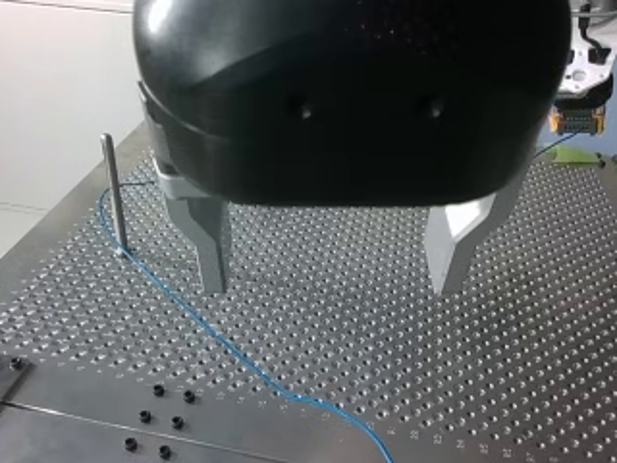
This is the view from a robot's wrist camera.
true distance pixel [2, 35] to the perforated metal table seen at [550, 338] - 161.3 cm
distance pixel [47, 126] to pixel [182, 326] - 138.6 cm
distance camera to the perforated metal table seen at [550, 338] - 64.0 cm
